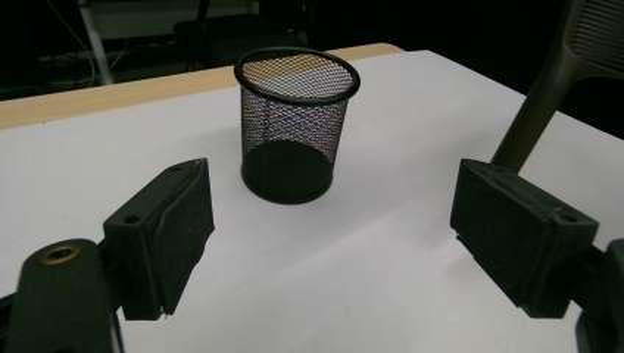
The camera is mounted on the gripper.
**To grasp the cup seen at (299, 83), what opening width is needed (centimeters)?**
roughly 7.4 centimeters

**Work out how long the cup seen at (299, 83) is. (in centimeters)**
roughly 12.7 centimeters

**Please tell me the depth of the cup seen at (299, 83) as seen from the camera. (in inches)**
roughly 10.4 inches

